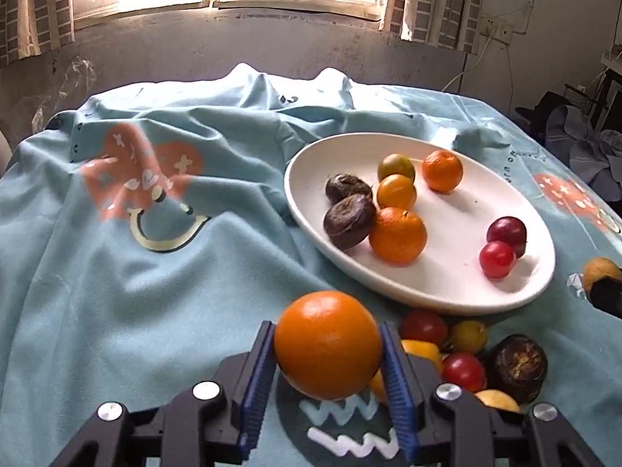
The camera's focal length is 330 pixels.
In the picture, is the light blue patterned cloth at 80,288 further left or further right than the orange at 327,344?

left

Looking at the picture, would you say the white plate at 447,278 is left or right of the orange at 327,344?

right

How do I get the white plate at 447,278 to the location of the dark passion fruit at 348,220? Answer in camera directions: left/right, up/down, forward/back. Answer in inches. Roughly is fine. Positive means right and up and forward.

(-3, 2, -1)

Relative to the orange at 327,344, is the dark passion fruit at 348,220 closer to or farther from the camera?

farther

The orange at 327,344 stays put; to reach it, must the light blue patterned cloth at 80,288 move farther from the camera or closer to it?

closer

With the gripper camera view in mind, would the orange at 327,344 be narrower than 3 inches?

Yes

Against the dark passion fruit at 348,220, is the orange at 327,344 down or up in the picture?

down

